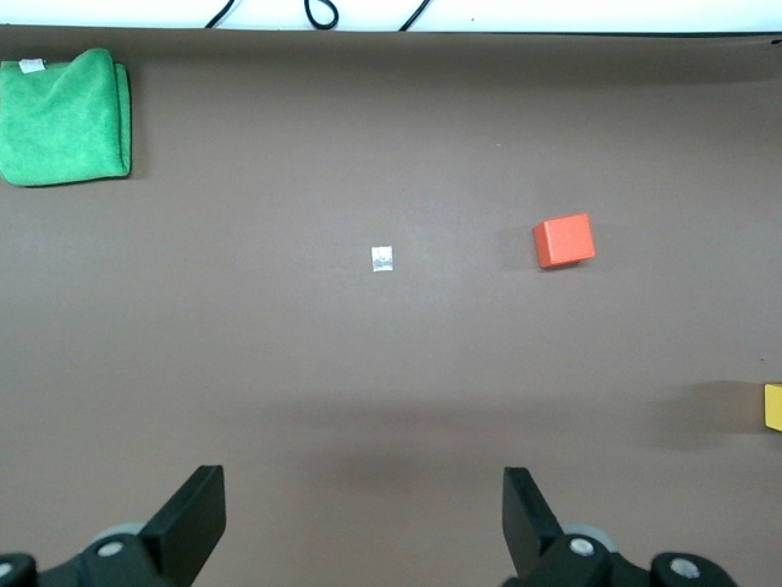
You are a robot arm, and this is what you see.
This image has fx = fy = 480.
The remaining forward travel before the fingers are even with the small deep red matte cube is 37 cm.
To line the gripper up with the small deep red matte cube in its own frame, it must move 10 cm up.
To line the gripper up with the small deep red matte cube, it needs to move 20 cm right.
